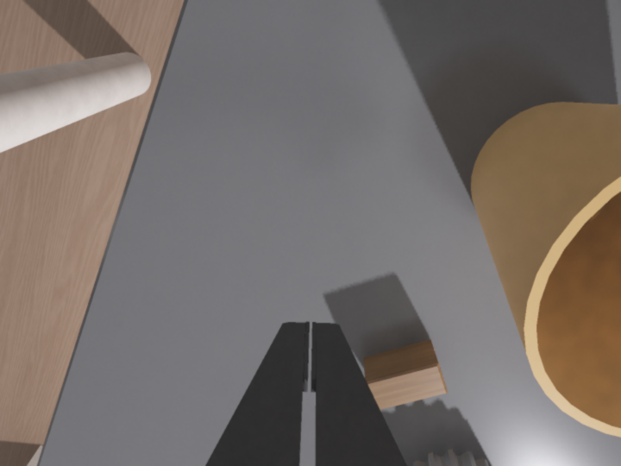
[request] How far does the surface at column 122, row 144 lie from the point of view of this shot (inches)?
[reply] 42.2 inches
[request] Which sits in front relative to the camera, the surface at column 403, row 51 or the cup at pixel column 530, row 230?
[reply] The cup at pixel column 530, row 230
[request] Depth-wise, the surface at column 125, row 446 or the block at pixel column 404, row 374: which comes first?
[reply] The block at pixel column 404, row 374
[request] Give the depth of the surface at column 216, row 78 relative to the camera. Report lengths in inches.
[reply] 7.5 inches
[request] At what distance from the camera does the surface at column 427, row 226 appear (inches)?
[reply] 8.5 inches
